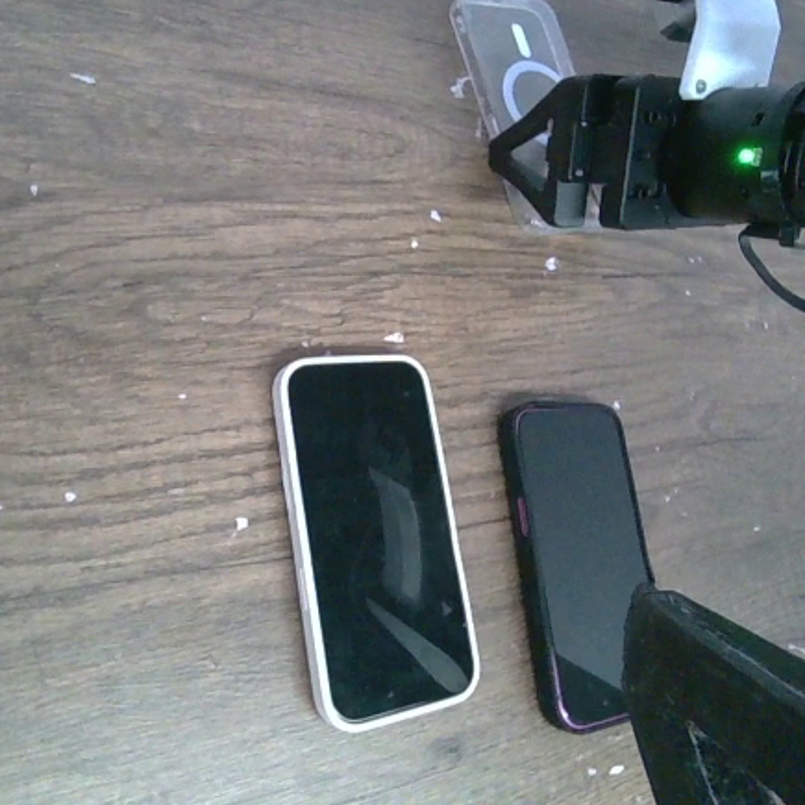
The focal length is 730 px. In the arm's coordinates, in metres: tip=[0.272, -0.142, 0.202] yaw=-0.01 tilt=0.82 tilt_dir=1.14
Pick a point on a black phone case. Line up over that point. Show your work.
Black phone case: at (507, 432)
Going straight down, the gripper lands at: (89, 610)
Offset right in the picture ~ 0.191 m
Offset up in the picture ~ 0.081 m
Picture right, in the arm's axes = (cos(yaw), sin(yaw)) = (cos(-0.01), sin(-0.01)) = (1.000, -0.010)
Picture up, in the arm's axes = (-sin(yaw), cos(yaw)) = (0.010, 1.000)
Move = offset right * picture right + offset up * picture up = 0.191 * (1.000, -0.010) + 0.081 * (0.010, 1.000) = (0.192, 0.079) m
Goal = tip + move = (0.272, -0.142) + (0.192, 0.079) = (0.464, -0.063) m
Distance to move = sqrt(0.192**2 + 0.079**2) = 0.208 m
Lined up before moving (within 0.02 m)? 0.208 >= 0.02, so no
